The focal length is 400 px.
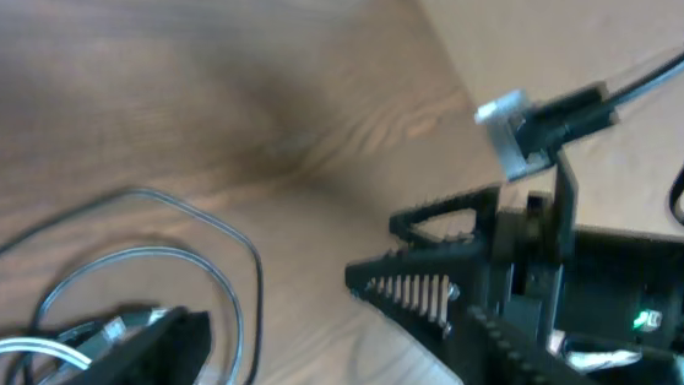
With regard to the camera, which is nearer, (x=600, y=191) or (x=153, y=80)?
(x=153, y=80)

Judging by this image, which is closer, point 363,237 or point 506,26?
point 363,237

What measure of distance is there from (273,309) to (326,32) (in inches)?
15.99

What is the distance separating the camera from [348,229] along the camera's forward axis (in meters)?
0.48

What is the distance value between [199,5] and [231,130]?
15.6 centimetres

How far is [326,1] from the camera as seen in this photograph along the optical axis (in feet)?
2.01

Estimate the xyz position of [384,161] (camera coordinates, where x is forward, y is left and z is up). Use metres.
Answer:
(0.570, -0.060, 0.045)

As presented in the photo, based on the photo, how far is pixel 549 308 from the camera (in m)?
0.18

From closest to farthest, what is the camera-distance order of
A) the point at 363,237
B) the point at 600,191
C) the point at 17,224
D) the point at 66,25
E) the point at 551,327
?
1. the point at 551,327
2. the point at 17,224
3. the point at 66,25
4. the point at 363,237
5. the point at 600,191

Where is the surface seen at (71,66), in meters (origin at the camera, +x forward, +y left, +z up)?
(0.331, 0.231, 0.107)

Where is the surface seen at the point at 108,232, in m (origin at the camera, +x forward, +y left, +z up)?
(0.308, 0.184, -0.031)

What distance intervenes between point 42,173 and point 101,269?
3.32 inches

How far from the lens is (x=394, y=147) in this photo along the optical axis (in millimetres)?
598

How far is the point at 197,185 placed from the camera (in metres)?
0.37

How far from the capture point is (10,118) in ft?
0.95

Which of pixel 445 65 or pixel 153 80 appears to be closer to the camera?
pixel 153 80

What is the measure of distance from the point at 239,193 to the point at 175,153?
0.233 ft

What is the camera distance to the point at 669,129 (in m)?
0.65

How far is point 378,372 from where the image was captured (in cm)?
43.9

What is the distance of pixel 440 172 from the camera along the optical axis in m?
0.66

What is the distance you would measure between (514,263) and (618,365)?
10.3 centimetres

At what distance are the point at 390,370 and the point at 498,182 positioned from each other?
1.561 ft

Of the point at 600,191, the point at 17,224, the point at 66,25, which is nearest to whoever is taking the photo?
the point at 17,224
